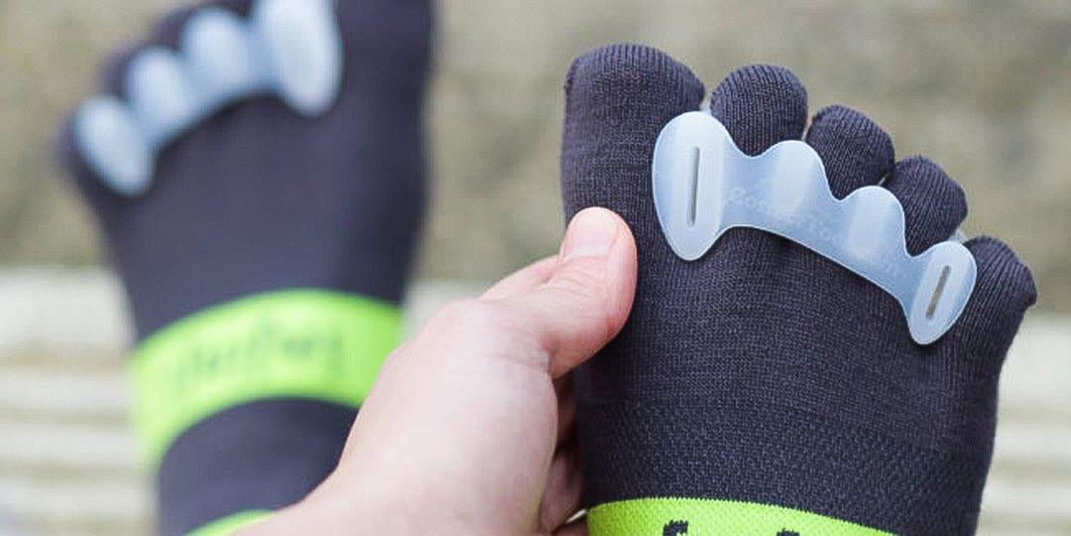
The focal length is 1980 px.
The clear toe spacer at x=800, y=217 is at a depth of 41.9 cm.
Taking its longest dimension, the clear toe spacer at x=800, y=217 measures about 7.3 cm.
